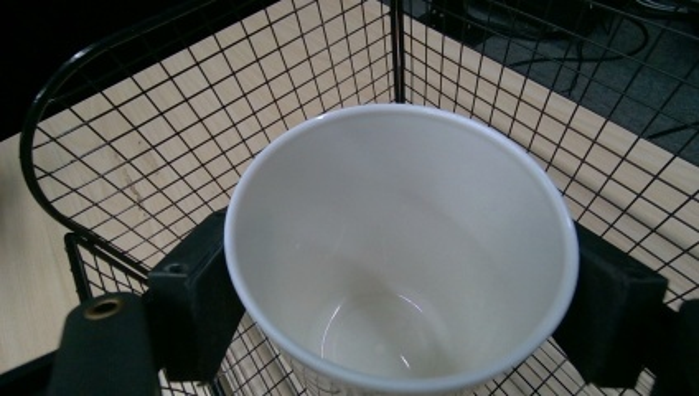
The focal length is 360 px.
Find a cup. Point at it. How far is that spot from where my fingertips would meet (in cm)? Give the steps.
Where the fingertips would meet: pixel (377, 218), depth ≈ 11.2 cm
Cup: pixel (399, 248), depth ≈ 11.7 cm
Forward = object depth - fingertip depth = 11.7 - 11.2 = 0.5 cm
Right of the fingertips ≈ 0.8 cm
Down from the fingertips ≈ 1.0 cm
Distance = √(forward² + right² + down²) = √(0.5² + 0.8² + 1.0²) = 1.4 cm
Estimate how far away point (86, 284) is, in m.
0.151
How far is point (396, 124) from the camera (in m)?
0.088
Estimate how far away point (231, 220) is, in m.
0.069
